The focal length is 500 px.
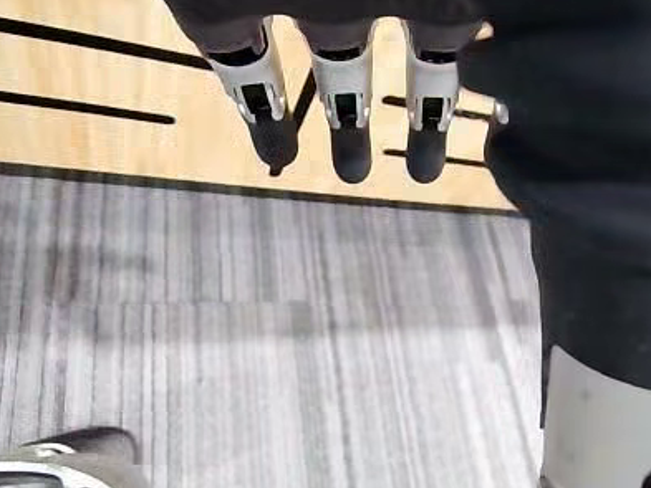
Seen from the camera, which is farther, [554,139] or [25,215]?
[25,215]

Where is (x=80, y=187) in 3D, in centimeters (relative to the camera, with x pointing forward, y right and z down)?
(67.3, -29.1, -6.4)

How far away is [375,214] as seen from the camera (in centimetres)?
79.8

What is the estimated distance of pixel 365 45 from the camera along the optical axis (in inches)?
6.13

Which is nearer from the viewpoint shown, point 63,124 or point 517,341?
point 63,124

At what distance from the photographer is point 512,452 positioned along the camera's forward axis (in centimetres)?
67.4

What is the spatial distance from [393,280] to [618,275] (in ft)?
2.261

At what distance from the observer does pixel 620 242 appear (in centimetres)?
6.0

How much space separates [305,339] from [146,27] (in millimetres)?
385

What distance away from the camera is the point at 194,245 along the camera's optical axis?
26.78 inches

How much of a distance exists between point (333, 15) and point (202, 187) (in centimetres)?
65.2

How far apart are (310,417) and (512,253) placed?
1.553 feet

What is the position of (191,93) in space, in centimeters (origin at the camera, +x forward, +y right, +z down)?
(50.7, -12.0, -13.7)

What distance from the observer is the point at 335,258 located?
73.4 cm

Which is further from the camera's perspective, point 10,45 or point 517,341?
point 517,341

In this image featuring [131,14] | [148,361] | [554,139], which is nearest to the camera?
[554,139]

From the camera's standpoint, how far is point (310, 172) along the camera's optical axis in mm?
667

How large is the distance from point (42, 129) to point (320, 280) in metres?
0.347

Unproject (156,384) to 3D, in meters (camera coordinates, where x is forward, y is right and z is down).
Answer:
(0.591, -0.189, 0.161)

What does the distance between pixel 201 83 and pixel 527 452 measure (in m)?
0.634

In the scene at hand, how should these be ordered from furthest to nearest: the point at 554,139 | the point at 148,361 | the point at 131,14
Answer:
the point at 148,361 → the point at 131,14 → the point at 554,139

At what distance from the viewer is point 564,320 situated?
7.7cm

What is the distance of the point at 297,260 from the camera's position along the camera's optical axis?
714mm
